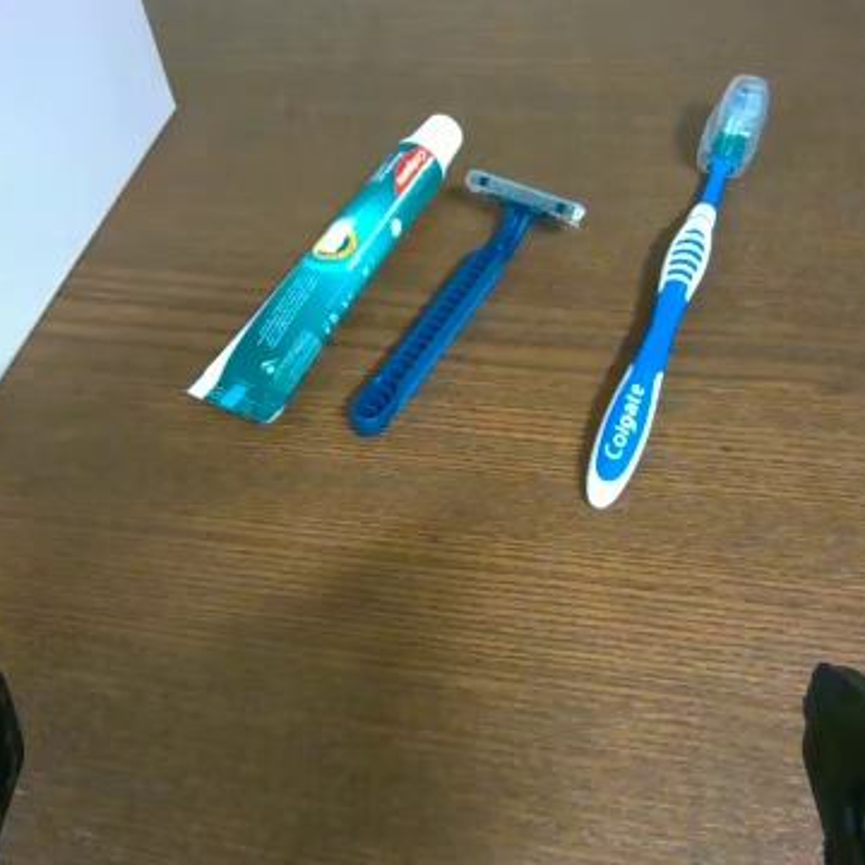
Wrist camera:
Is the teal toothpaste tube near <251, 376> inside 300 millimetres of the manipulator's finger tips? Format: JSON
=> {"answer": true}
